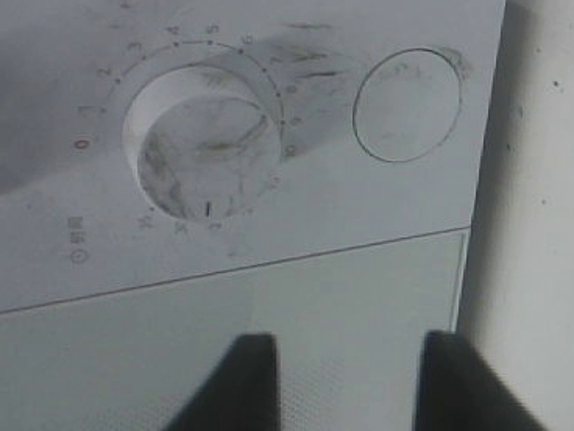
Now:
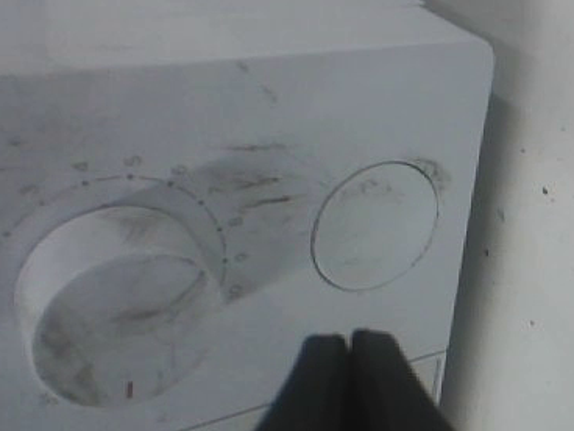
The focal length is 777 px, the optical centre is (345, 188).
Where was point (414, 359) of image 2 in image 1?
[440, 231]
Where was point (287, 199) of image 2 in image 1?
[334, 73]
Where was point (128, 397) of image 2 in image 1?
[207, 215]
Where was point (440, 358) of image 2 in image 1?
[464, 233]
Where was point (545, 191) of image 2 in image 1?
[555, 83]
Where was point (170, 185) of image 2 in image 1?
[241, 52]
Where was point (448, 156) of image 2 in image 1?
[470, 48]
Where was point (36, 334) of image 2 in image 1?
[141, 152]
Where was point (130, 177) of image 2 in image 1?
[210, 42]
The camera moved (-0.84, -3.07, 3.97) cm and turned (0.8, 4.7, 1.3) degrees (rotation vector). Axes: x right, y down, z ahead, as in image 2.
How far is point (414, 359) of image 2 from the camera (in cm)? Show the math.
Same point in image 1: (440, 231)
Lens distortion: small
Without the rotation = (440, 231) rotated by (-0.8, -4.7, -1.3) degrees = (377, 240)
Parallax in y = 240 - 359 = -119 px
Pixels from centre = 240 - 188 = 52 px
Depth = (focal length * move down - pixels from centre * move ahead) / parallax = (777 * (-3.07) - 52 * 3.97) / (-119) = (-2385.39 - 206.44) / (-119) = -2591.83 / (-119) = 21.8 cm
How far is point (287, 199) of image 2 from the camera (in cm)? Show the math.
Same point in image 1: (334, 73)
Lens distortion: small
Without the rotation = (334, 73) rotated by (-0.8, -4.7, -1.3) degrees = (268, 85)
Parallax in y = 85 - 199 = -114 px
Pixels from centre = 85 - 188 = -103 px
Depth = (focal length * move down - pixels from centre * move ahead) / parallax = (777 * (-3.07) - (-103) * 3.97) / (-114) = (-2385.39 - (-408.91)) / (-114) = -1976.48 / (-114) = 17.3 cm
